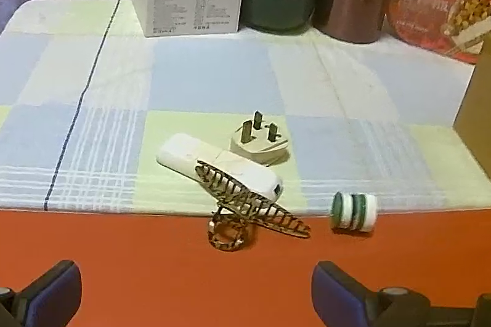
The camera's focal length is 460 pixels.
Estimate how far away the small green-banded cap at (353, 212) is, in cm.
39.1
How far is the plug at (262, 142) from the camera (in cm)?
42.9
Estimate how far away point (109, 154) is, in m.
0.431
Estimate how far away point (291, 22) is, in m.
0.640
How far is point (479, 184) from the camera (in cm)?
42.8
